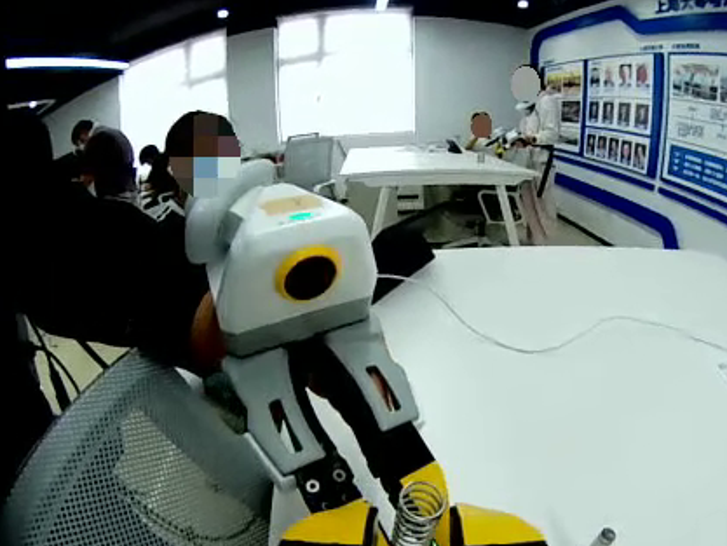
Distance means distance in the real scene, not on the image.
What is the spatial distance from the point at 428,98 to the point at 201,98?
9.640 feet

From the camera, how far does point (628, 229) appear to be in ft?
8.407

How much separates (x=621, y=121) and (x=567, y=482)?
337.4 centimetres

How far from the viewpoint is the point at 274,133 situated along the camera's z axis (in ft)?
14.476

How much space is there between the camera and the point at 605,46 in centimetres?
239.7

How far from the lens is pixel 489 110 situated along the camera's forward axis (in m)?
4.227

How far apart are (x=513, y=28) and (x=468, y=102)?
4.255 feet

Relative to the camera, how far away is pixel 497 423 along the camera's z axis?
0.317 m

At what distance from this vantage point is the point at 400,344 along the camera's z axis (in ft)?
1.505

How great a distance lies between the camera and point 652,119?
6.673 feet

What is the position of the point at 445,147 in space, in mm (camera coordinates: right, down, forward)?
(806, -1330, 3618)

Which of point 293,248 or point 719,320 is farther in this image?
point 719,320

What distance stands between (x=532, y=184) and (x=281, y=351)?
102.68 inches

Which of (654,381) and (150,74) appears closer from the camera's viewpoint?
(654,381)

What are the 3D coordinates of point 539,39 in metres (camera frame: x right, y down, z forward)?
(2.015, -3.070, 3.566)

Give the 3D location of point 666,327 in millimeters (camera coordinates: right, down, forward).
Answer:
(475, 66, 432)

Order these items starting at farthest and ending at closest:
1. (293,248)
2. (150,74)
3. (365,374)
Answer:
(150,74) > (365,374) > (293,248)

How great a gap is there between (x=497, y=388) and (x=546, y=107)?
2.543 m

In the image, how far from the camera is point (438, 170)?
2.059 metres

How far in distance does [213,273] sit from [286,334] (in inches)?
1.73

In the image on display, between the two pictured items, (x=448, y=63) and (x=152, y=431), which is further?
(x=448, y=63)

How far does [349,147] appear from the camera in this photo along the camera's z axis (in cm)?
448.5

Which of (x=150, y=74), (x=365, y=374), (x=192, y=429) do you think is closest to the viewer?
(x=365, y=374)
